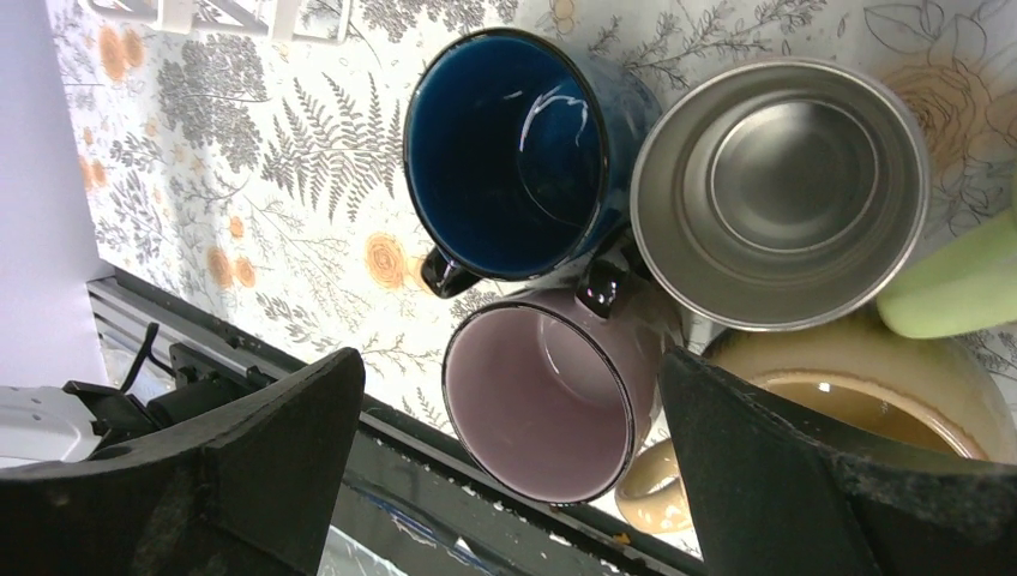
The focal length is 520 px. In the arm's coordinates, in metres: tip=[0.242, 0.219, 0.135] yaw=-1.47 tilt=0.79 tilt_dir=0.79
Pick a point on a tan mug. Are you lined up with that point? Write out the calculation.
Tan mug: pixel (909, 389)
Going straight down, the gripper lands at: (588, 307)
Offset right in the image: about 0.097 m
Offset up in the image: about -0.004 m
Image right, in the arm's axes = (cos(yaw), sin(yaw)) = (cos(-1.47), sin(-1.47)) = (0.101, -0.995)
Image up, in the arm's axes = (-sin(yaw), cos(yaw)) = (0.995, 0.101)
Move = offset right * image right + offset up * image up = 0.097 * (0.101, -0.995) + (-0.004) * (0.995, 0.101) = (0.006, -0.097) m
New position = tip + move = (0.242, 0.219) + (0.006, -0.097) = (0.248, 0.122) m
Length of the move = sqrt(0.006^2 + (-0.097)^2) = 0.097 m
Lined up (within 0.02 m)? 0.097 >= 0.02, so no
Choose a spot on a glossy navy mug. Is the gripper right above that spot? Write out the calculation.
Glossy navy mug: pixel (531, 117)
Going straight down, the gripper lands at: (588, 307)
Offset right in the image: about -0.064 m
Offset up in the image: about 0.070 m
Image right, in the arm's axes = (cos(yaw), sin(yaw)) = (cos(-1.47), sin(-1.47)) = (0.101, -0.995)
Image up, in the arm's axes = (-sin(yaw), cos(yaw)) = (0.995, 0.101)
Move = offset right * image right + offset up * image up = -0.064 * (0.101, -0.995) + 0.070 * (0.995, 0.101) = (0.063, 0.071) m
New position = tip + move = (0.242, 0.219) + (0.063, 0.071) = (0.305, 0.290) m
Length of the move = sqrt(0.063^2 + 0.071^2) = 0.095 m
Lined up (within 0.02 m)? 0.095 >= 0.02, so no
